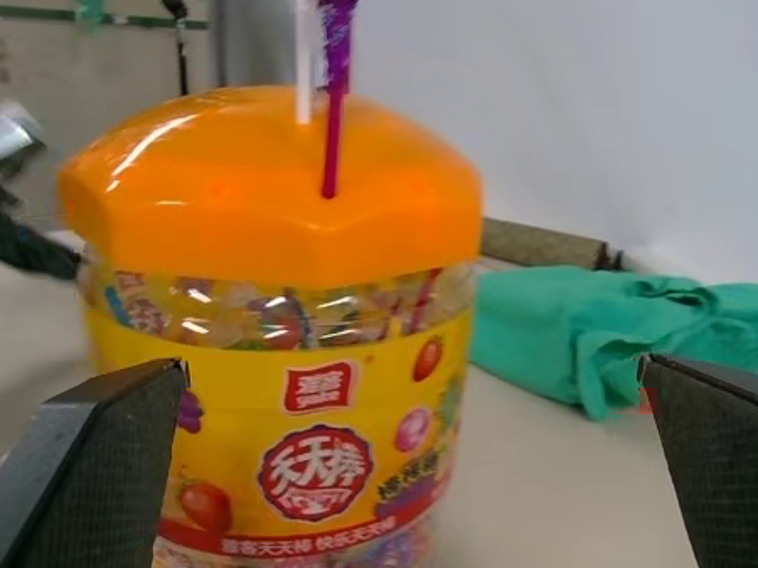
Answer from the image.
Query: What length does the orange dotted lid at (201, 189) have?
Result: Roughly 12.1 centimeters at its longest.
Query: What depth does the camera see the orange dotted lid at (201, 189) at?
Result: The camera is 16.3 centimeters from the orange dotted lid at (201, 189).
